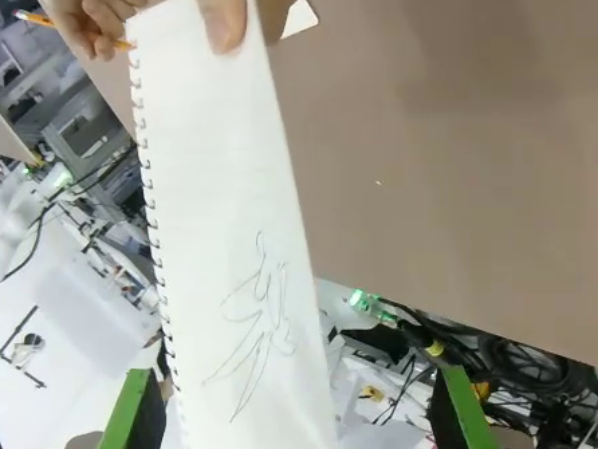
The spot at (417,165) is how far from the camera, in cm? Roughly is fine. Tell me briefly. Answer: Roughly 38 cm from the viewpoint.
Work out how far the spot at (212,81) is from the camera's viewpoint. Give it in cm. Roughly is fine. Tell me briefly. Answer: About 17 cm from the camera.
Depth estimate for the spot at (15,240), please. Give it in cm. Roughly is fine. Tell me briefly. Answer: Somewhere near 207 cm.
